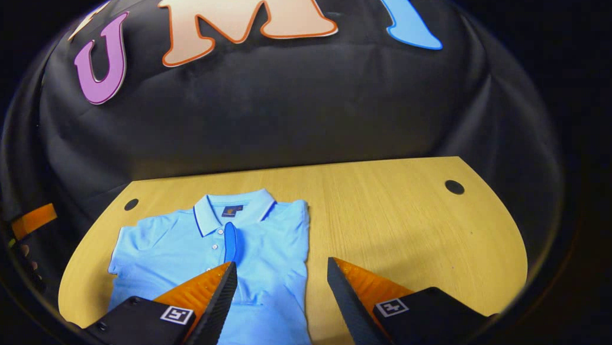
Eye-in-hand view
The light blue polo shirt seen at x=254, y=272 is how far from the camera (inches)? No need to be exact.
9 inches

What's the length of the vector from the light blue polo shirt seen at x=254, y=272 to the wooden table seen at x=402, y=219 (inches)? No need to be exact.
10 inches

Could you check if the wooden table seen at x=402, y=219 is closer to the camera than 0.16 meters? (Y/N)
N

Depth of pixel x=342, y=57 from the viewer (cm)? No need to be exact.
30 centimeters

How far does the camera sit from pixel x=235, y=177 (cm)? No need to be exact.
45 centimeters

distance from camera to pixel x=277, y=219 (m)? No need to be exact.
0.31 meters

